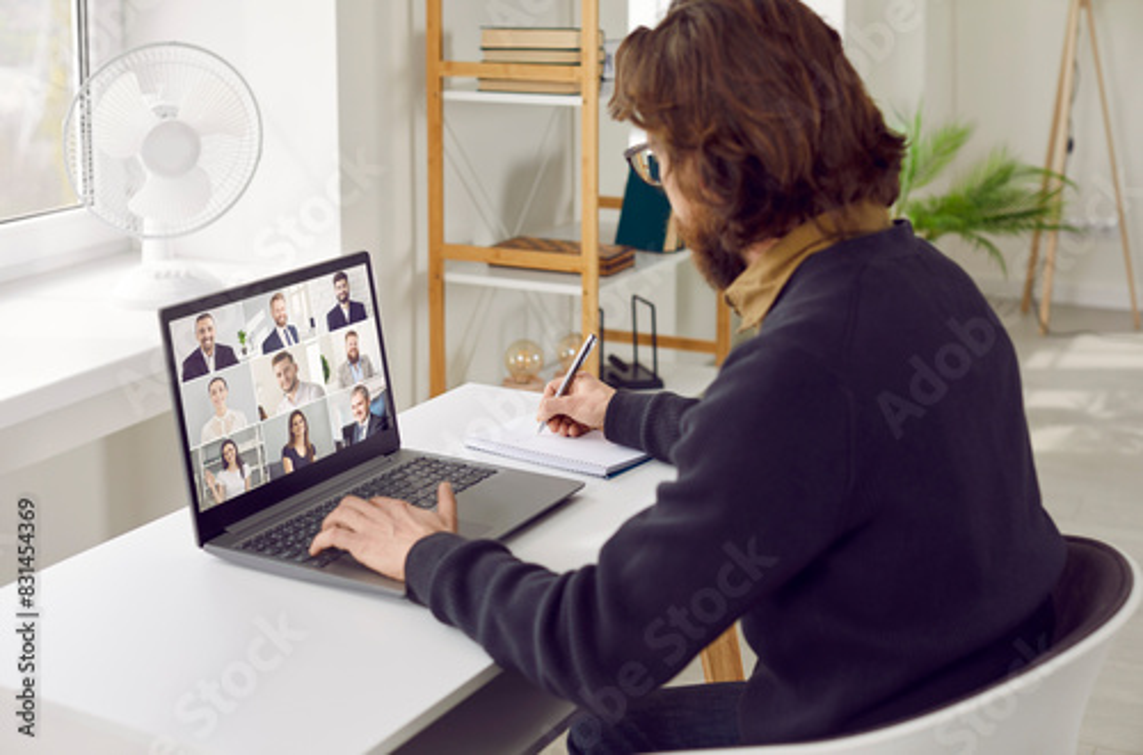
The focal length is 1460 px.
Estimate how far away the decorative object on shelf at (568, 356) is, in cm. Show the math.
Opposite edges: (579, 332), (555, 376)
Actual size: about 11.9 cm
Apparent size = sqrt((579 - 555)^2 + (376 - 332)^2) = 50 px
Depth = focal length * actual size / apparent size = 1460 * 11.9 / 50 = 347.5 cm
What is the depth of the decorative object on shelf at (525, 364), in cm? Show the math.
Opposite edges: (523, 338), (523, 389)
Actual size: about 11.7 cm
Apparent size = 389 - 338 = 51 px
Depth = focal length * actual size / apparent size = 1460 * 11.7 / 51 = 334.9 cm
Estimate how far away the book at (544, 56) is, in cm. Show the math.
Opposite edges: (482, 57), (606, 57)
Actual size: about 26.8 cm
Apparent size = 606 - 482 = 124 px
Depth = focal length * actual size / apparent size = 1460 * 26.8 / 124 = 315.5 cm
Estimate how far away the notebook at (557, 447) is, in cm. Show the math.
Opposite edges: (477, 431), (636, 466)
Actual size: about 20.3 cm
Apparent size = sqrt((636 - 477)^2 + (466 - 431)^2) = 163 px
Depth = focal length * actual size / apparent size = 1460 * 20.3 / 163 = 181.8 cm
